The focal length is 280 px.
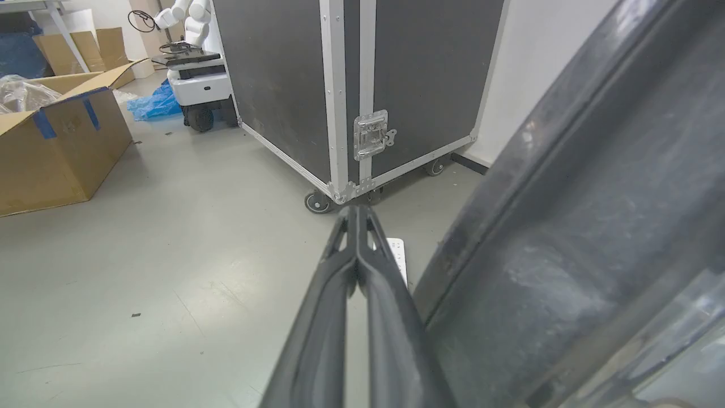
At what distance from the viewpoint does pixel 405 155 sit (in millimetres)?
924

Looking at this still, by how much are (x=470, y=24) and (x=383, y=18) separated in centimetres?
37.4

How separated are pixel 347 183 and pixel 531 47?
753 mm

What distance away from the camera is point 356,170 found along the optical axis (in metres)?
0.799

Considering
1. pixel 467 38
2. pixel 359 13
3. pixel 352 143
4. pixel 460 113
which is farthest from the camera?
pixel 460 113

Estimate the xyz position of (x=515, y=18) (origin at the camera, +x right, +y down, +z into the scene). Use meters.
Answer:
(0.511, -0.592, 0.886)

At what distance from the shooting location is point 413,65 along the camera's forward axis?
0.765 meters

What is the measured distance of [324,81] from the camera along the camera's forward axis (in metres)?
0.636

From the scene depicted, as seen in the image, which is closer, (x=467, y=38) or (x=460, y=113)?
(x=467, y=38)

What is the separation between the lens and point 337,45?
576mm

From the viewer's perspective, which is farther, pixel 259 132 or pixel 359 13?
pixel 259 132

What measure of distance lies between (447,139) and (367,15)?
580mm

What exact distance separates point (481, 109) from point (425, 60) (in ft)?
1.395

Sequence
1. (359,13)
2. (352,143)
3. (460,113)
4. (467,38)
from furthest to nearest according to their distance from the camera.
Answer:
1. (460,113)
2. (467,38)
3. (352,143)
4. (359,13)

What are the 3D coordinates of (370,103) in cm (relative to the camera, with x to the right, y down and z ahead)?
(2.5, -24.4, 71.9)

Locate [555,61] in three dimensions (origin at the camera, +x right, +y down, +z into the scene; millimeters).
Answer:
(612, -428, 843)

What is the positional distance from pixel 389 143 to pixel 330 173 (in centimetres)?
21.0

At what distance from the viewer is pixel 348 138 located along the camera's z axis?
0.728m

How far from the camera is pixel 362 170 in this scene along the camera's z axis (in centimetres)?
81.3

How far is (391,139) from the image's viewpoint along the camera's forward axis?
2.753 ft

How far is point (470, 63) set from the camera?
92.4 centimetres

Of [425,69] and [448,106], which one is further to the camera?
[448,106]

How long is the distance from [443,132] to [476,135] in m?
0.232
